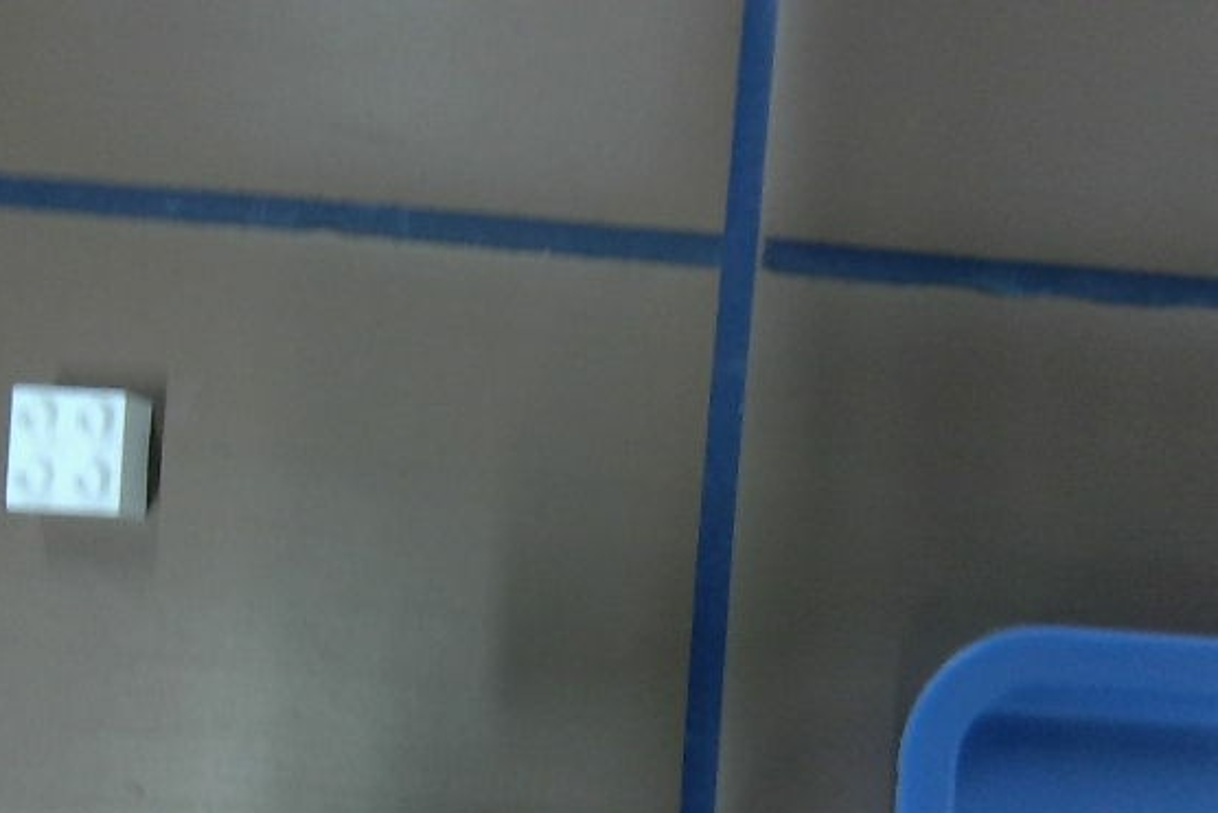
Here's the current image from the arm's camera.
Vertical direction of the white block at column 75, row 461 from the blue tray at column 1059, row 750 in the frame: up
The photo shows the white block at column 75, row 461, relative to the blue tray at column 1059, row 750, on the left.
